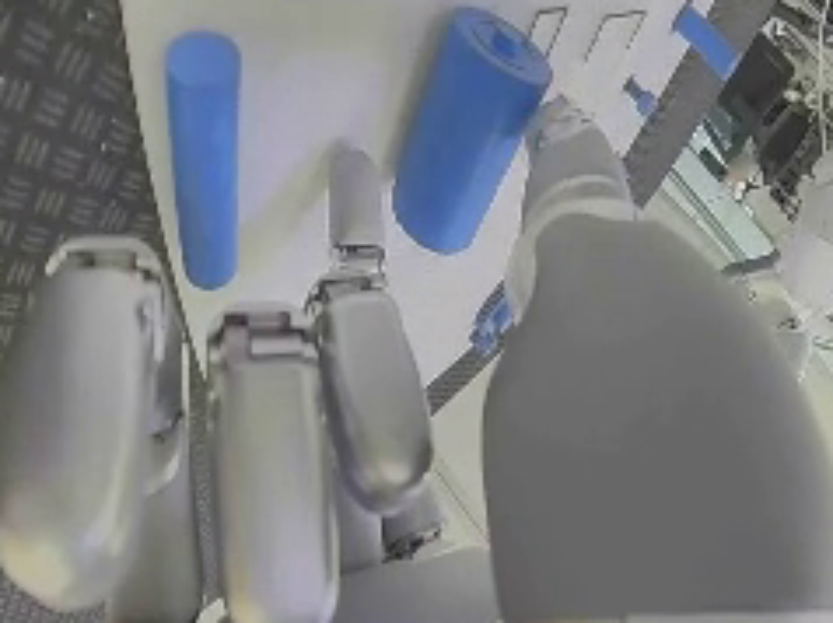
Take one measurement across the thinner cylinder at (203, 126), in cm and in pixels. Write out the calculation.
Physical size ≈ 5.1 cm
Opposite edges: (203, 33), (203, 288)
Size in pixels = 288 - 33 = 255 px
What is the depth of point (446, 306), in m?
0.305
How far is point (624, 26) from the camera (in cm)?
17.7
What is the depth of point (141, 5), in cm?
7.0
